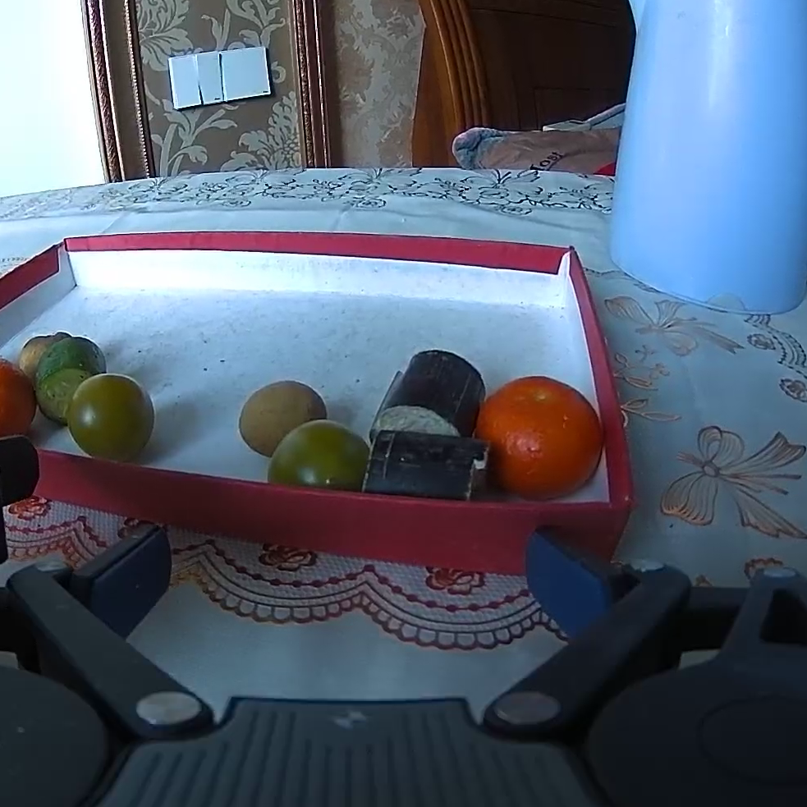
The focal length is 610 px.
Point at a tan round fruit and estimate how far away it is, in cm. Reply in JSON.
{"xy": [281, 406], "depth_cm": 21.2}
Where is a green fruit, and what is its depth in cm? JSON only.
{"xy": [323, 454], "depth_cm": 18.0}
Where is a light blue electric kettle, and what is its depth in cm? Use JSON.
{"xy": [724, 199], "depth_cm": 29.4}
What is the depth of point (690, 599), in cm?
7.9
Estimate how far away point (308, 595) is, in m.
0.17
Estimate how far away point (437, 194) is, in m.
0.52
